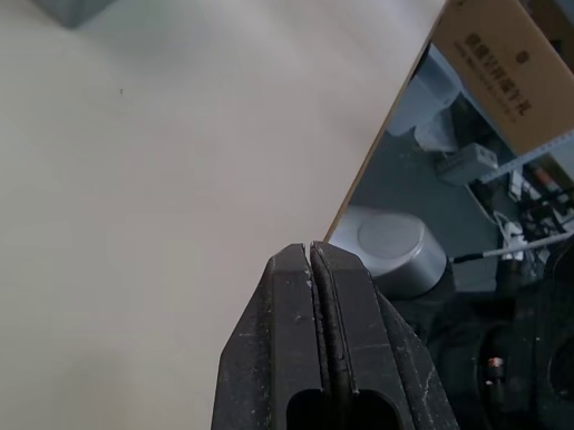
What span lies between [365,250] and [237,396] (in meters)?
0.334

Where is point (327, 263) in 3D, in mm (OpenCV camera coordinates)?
(7, 9, 80)

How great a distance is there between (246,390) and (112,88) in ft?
0.460

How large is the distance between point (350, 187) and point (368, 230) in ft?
0.635

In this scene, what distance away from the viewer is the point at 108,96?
16.2cm

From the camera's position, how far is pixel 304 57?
0.236 m

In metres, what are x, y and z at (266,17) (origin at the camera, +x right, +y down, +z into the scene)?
(-0.011, -0.104, 0.230)

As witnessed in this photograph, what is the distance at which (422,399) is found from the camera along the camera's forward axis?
0.201 feet

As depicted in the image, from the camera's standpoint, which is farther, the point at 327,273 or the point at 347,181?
the point at 347,181

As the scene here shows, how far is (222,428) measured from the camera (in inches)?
2.21

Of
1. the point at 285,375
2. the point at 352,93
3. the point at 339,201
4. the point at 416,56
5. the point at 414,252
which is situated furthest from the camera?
the point at 414,252

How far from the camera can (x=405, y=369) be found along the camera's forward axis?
0.208 ft

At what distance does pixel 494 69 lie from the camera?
1.192 m

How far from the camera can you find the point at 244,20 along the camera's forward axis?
21.9 cm

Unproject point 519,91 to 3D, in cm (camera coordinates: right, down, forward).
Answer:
(61.9, -32.7, 119.1)

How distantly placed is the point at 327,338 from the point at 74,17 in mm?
152

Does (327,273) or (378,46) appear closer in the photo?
(327,273)

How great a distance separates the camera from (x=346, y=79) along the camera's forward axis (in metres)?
0.250

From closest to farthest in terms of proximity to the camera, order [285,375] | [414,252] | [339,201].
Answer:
[285,375], [339,201], [414,252]

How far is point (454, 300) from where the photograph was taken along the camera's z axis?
368 millimetres

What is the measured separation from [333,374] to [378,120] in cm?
20.8

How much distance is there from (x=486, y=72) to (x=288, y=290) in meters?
1.313

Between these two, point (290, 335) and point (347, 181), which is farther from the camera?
point (347, 181)
